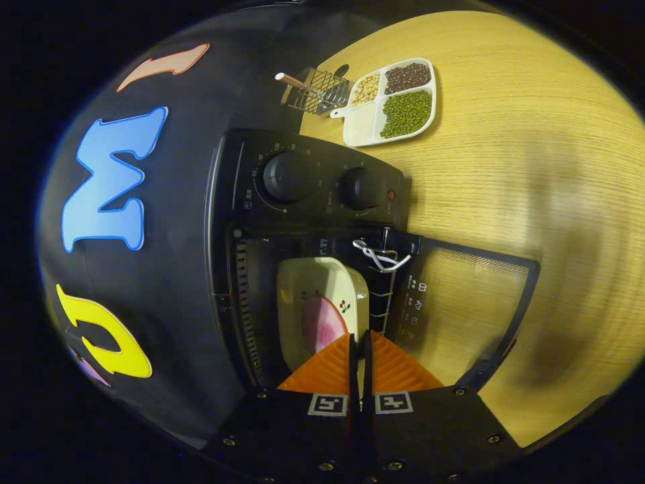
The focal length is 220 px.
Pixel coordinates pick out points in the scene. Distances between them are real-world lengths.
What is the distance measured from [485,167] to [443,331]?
174 mm

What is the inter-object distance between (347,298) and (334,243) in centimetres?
5.0

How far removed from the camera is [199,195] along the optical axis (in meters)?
0.400

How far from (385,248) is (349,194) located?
0.065m

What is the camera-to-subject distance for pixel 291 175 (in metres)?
0.119

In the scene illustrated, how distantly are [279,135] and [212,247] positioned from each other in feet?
0.273

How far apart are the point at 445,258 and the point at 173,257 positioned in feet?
1.673

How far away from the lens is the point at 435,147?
0.173 metres

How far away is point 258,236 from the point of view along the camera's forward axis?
0.127 meters

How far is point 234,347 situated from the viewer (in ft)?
0.414

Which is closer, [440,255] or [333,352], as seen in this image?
[333,352]

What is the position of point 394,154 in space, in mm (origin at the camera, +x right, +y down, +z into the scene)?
(79, -115, 219)

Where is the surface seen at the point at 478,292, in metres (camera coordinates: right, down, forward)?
(0.123, 0.047, 0.134)

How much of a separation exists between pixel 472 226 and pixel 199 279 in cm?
54.2

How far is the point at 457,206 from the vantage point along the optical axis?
161 millimetres

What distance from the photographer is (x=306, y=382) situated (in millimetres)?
79

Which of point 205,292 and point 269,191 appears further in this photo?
point 205,292

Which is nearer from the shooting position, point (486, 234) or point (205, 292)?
point (486, 234)

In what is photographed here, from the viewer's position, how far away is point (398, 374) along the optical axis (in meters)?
0.080

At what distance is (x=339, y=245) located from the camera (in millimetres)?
165

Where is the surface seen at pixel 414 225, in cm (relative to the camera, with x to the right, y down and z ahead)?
(9.3, -2.0, 20.4)
